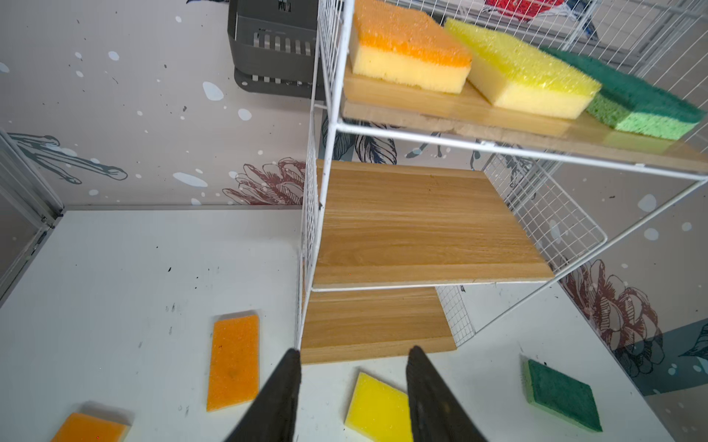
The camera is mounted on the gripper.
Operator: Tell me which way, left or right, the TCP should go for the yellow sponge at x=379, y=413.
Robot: Right.
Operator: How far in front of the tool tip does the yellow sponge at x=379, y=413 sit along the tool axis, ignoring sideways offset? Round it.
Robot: About 15 centimetres, forward only.
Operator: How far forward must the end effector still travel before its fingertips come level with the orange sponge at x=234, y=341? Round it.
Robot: Looks like 21 centimetres.
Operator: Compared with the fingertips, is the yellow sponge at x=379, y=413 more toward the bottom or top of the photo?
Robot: The yellow sponge at x=379, y=413 is closer to the bottom edge than the fingertips.
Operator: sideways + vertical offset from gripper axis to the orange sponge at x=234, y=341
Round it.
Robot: Move the gripper 18 centimetres left and 26 centimetres down.
